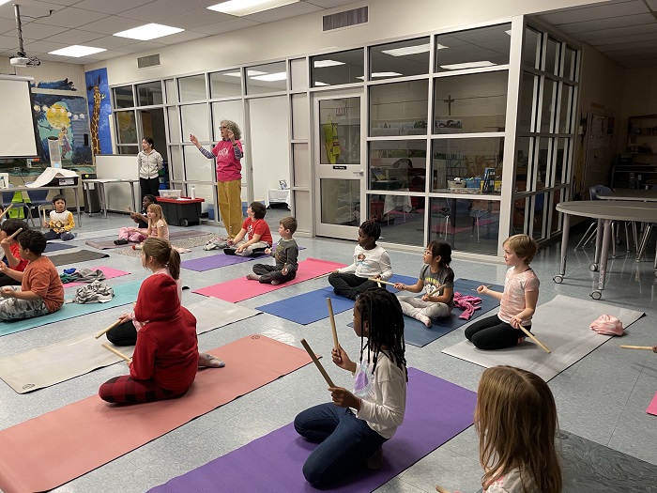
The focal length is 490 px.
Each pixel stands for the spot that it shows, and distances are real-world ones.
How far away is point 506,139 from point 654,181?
5.62 metres

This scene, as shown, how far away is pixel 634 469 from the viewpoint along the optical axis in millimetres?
2076

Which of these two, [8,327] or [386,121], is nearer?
[8,327]

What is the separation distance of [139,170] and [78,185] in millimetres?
1668

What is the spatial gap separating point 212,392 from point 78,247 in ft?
17.5

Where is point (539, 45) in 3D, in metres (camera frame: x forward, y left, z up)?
(5.97, -2.56, 2.44)

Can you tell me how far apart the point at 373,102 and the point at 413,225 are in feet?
5.77

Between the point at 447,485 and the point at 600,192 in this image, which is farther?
the point at 600,192

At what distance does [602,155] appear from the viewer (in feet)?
29.6

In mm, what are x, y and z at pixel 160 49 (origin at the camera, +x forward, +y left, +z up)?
(9102, 3102, 3650)

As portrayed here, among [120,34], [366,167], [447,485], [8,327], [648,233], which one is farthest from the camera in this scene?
[120,34]

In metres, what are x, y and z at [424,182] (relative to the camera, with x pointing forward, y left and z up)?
(6.40, -1.25, 0.83)

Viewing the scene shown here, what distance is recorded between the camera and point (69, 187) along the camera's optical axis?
9.26 meters

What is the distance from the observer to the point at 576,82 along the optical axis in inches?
282

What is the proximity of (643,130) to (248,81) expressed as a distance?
7600 mm

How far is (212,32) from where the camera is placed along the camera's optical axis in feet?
26.3

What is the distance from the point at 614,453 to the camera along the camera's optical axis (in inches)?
86.7

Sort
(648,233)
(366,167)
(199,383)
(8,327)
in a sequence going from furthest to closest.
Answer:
1. (366,167)
2. (648,233)
3. (8,327)
4. (199,383)

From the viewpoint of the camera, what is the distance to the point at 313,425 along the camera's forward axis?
2.26 m

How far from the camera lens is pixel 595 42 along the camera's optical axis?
7168 millimetres

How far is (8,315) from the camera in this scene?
13.1ft

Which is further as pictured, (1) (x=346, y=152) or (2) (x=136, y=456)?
(1) (x=346, y=152)

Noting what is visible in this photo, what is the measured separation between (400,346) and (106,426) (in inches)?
61.9
